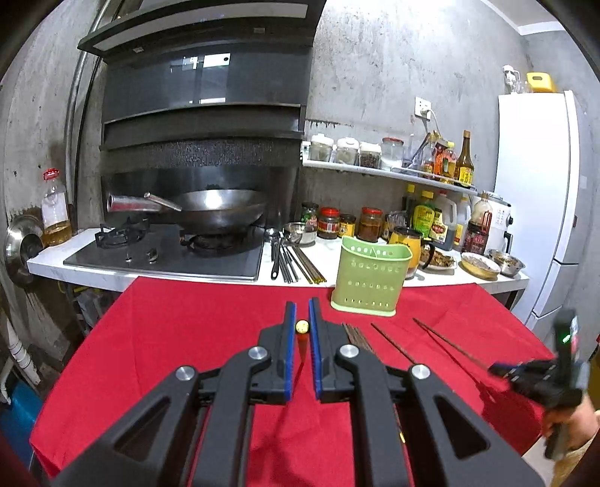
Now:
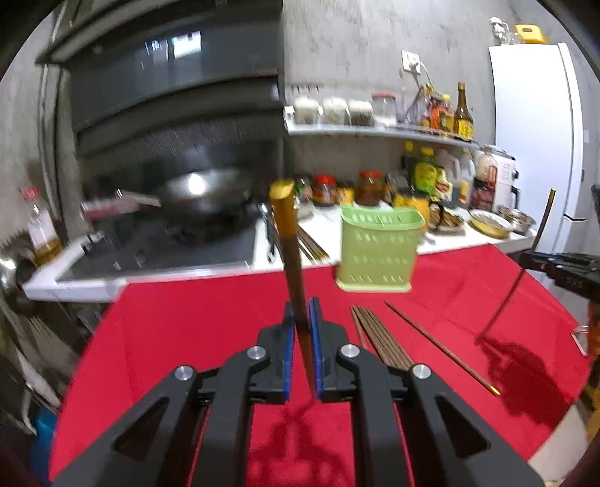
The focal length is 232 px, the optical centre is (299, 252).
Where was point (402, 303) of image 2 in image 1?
[386, 326]
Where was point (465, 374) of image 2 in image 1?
hidden
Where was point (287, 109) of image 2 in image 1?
[304, 142]
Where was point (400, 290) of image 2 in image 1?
[386, 315]
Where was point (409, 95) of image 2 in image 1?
[416, 140]
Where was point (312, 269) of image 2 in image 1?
[310, 288]
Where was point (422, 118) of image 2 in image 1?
[426, 163]
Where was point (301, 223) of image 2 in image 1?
[303, 248]
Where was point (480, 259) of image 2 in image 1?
[464, 296]
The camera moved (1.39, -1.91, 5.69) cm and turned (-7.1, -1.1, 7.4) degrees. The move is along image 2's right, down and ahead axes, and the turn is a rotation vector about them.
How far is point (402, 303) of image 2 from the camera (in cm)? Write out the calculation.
Same point in image 1: (386, 326)
Lens distortion: too large to triangulate
Depth by eye ≈ 36.7 cm
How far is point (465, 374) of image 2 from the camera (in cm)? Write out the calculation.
Same point in image 1: hidden, so can't triangulate
Depth by eye ≈ 22.1 cm
